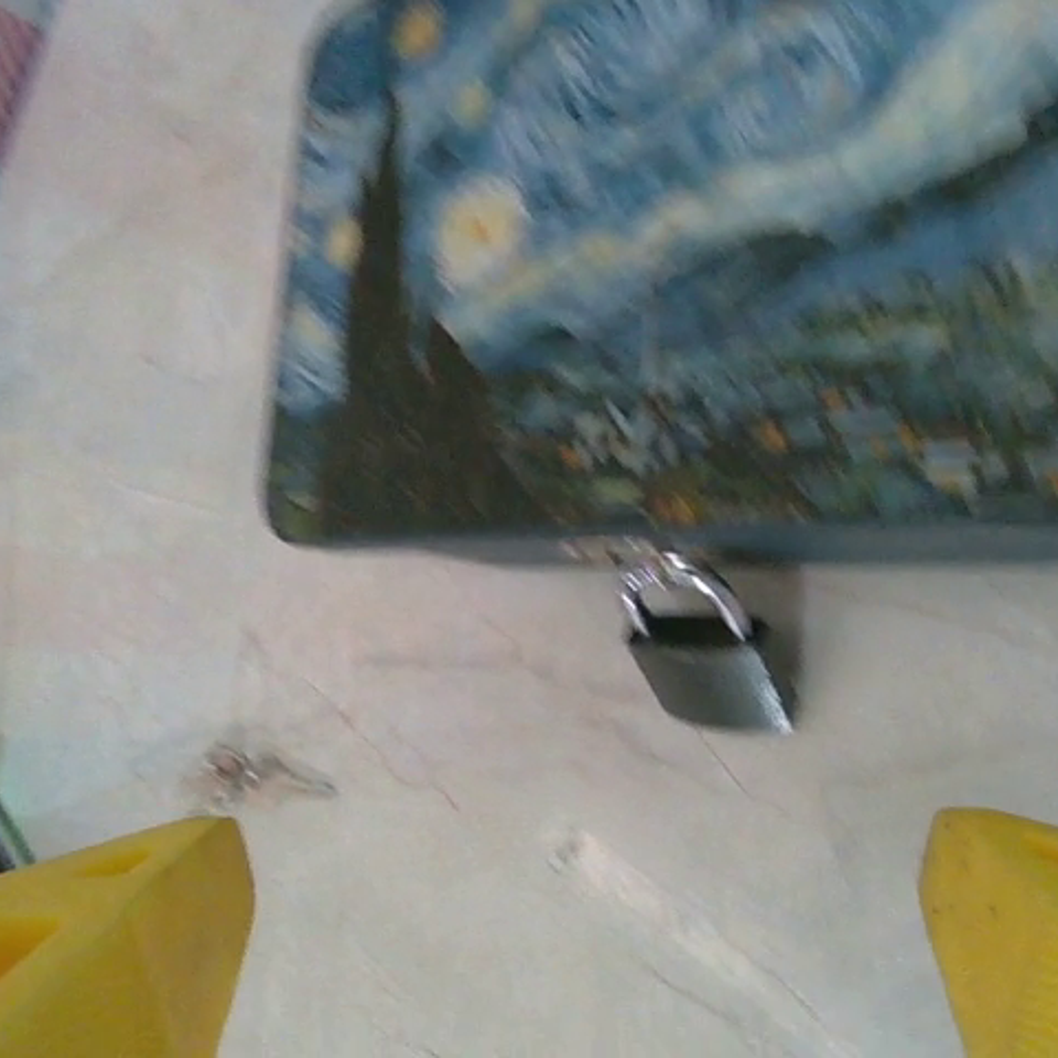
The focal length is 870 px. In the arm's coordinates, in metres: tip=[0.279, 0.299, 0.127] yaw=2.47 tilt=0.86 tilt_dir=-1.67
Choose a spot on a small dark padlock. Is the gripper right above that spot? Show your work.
Small dark padlock: pixel (704, 666)
Going straight down, the gripper lands at: (863, 797)
Error right in the picture ≈ -0.023 m
Error up in the picture ≈ 0.027 m
Picture right, in the arm's axes = (cos(yaw), sin(yaw)) = (cos(2.47), sin(2.47)) = (-0.783, 0.622)
Picture up, in the arm's axes = (-sin(yaw), cos(yaw)) = (-0.622, -0.783)
Move = error right * picture right + error up * picture up = -0.023 * (-0.783, 0.622) + 0.027 * (-0.622, -0.783) = (0.001, -0.035) m
New position = tip + move = (0.279, 0.299) + (0.001, -0.035) = (0.280, 0.264) m
Distance to move = sqrt(0.001^2 + (-0.035)^2) = 0.035 m
Lined up (within 0.02 m)? 0.035 >= 0.02, so no
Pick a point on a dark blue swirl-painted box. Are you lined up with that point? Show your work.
Dark blue swirl-painted box: pixel (695, 270)
Going straight down, the gripper lands at: (863, 797)
Error right in the picture ≈ 0.001 m
Error up in the picture ≈ 0.085 m
Picture right, in the arm's axes = (cos(yaw), sin(yaw)) = (cos(2.47), sin(2.47)) = (-0.783, 0.622)
Picture up, in the arm's axes = (-sin(yaw), cos(yaw)) = (-0.622, -0.783)
Move = error right * picture right + error up * picture up = 0.001 * (-0.783, 0.622) + 0.085 * (-0.622, -0.783) = (-0.054, -0.066) m
New position = tip + move = (0.279, 0.299) + (-0.054, -0.066) = (0.225, 0.233) m
Distance to move = sqrt((-0.054)^2 + (-0.066)^2) = 0.085 m
Lined up (within 0.02 m)? 0.085 >= 0.02, so no
